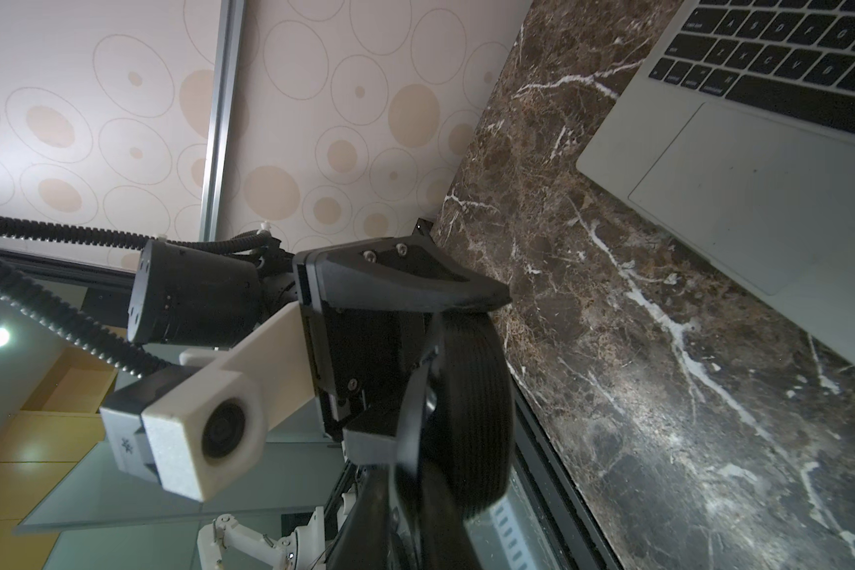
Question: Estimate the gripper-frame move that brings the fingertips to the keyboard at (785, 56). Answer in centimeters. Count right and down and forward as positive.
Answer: +26, -12, +21

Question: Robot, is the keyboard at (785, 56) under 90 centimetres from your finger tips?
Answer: Yes.

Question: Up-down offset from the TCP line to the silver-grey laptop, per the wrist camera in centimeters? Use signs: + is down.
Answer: -7

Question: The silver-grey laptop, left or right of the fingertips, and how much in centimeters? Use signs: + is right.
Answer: +25

